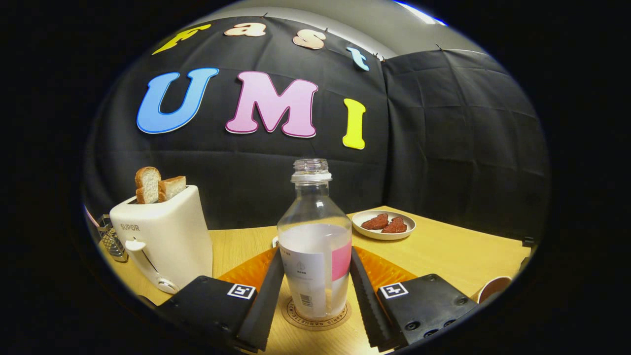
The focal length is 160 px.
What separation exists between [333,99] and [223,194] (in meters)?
0.650

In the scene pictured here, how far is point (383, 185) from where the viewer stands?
3.174ft

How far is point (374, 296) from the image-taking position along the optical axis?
0.206 feet

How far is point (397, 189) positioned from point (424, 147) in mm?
368

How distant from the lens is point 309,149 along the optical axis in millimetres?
612

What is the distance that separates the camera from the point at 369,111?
83.1cm

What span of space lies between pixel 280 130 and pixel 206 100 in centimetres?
30.2

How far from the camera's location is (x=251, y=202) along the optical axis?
49.6cm

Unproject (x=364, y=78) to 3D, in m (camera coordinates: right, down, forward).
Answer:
(0.286, -0.784, 0.799)

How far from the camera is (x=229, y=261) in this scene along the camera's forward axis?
247 millimetres

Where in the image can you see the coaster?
(315, 315)

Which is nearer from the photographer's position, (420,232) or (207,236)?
(207,236)

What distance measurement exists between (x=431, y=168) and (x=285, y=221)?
1.037 metres

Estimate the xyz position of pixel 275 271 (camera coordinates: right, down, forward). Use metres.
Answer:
(-0.032, 0.072, 0.096)

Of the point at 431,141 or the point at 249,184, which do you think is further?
the point at 431,141

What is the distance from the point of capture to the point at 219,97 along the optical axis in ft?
1.251

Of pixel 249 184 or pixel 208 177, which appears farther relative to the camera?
pixel 249 184

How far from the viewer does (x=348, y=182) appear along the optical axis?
0.757 metres
